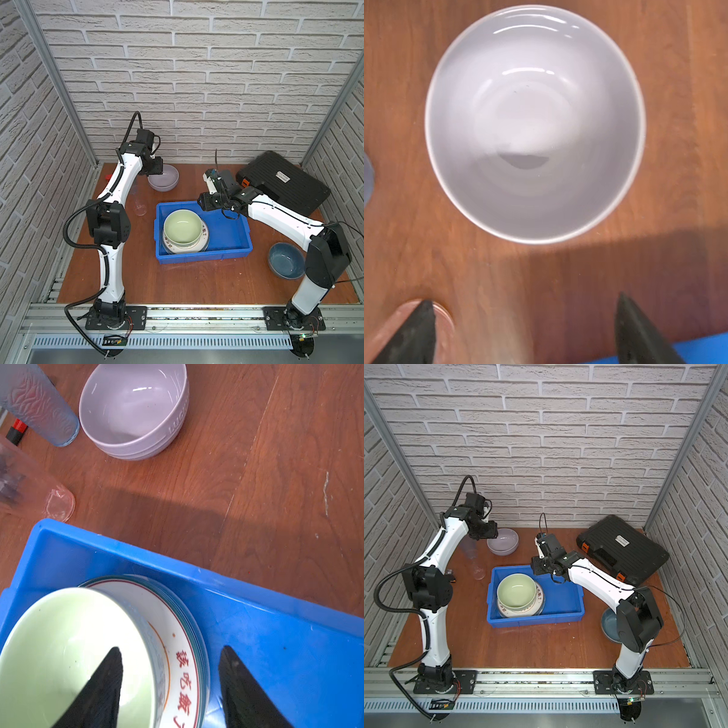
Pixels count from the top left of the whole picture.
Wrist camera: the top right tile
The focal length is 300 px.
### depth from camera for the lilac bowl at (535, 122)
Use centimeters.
27.4

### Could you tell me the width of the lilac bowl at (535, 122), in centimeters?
15.9

